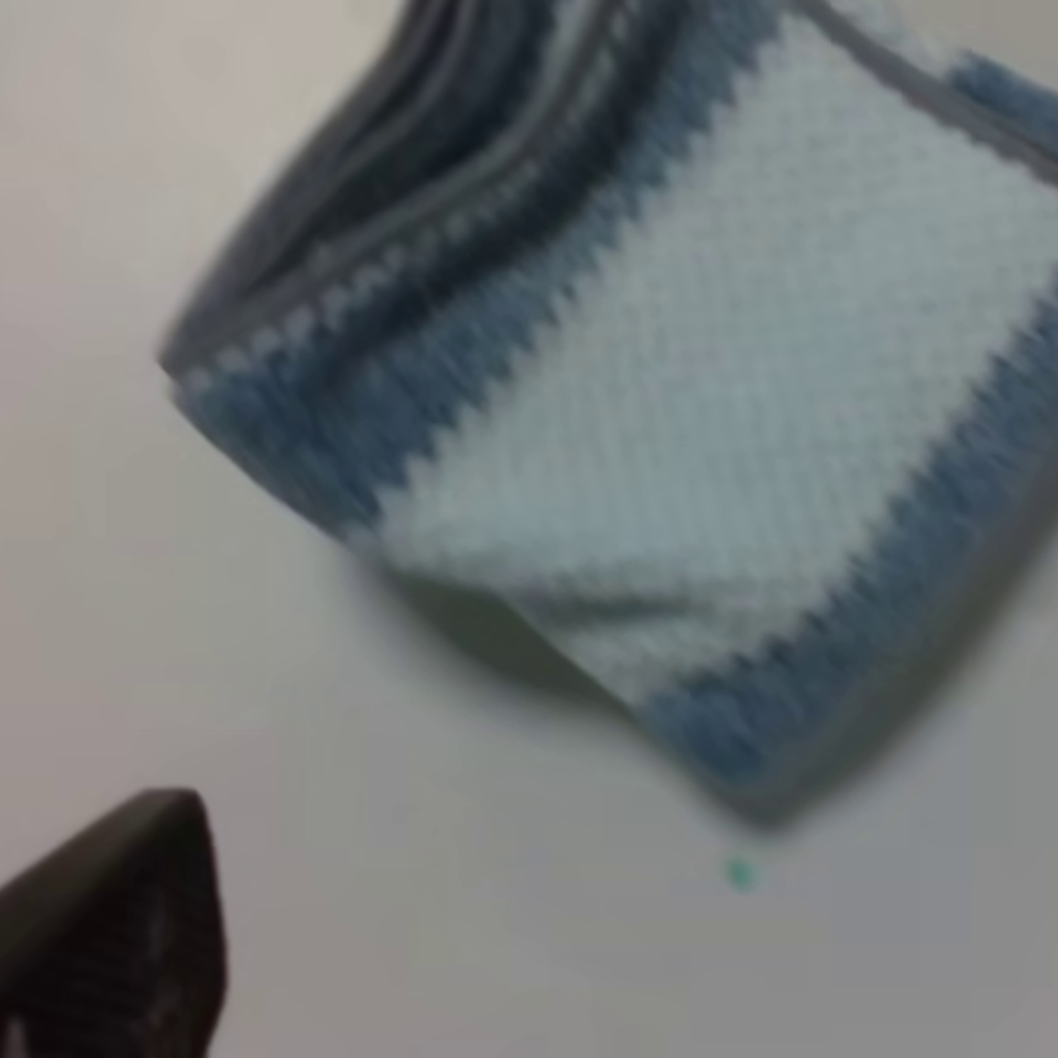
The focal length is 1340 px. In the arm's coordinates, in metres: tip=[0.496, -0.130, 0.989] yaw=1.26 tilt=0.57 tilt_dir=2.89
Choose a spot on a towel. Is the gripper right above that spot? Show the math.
Towel: pixel (668, 375)
Where the gripper would land: (705, 799)
Offset right in the image: about -0.009 m
Offset up in the image: about 0.096 m
Image right, in the arm's axes = (cos(yaw), sin(yaw)) = (cos(1.26), sin(1.26)) = (0.306, 0.952)
Image up, in the arm's axes = (-sin(yaw), cos(yaw)) = (-0.952, 0.306)
Move = offset right * image right + offset up * image up = -0.009 * (0.306, 0.952) + 0.096 * (-0.952, 0.306) = (-0.094, 0.021) m
New position = tip + move = (0.496, -0.130) + (-0.094, 0.021) = (0.402, -0.109) m
Length of the move = sqrt((-0.094)^2 + 0.021^2) = 0.096 m
Lined up (within 0.02 m)? 0.096 >= 0.02, so no
